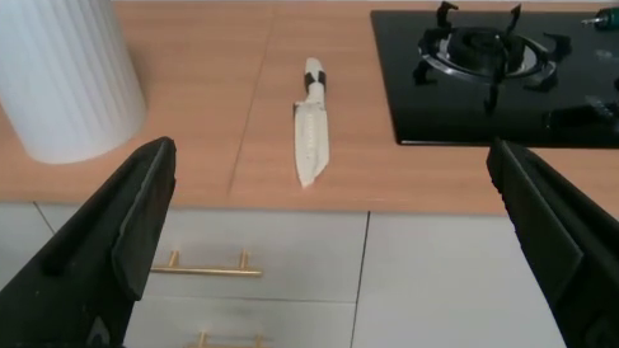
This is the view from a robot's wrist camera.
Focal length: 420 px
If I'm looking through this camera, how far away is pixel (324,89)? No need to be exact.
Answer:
58 cm.
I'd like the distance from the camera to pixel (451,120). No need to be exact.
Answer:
53 cm.
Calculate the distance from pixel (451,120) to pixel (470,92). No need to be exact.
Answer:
8 cm.
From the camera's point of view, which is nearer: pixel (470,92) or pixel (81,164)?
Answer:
Pixel (81,164).
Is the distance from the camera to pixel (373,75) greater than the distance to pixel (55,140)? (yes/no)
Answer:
Yes.
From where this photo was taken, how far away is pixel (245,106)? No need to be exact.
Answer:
56 cm.
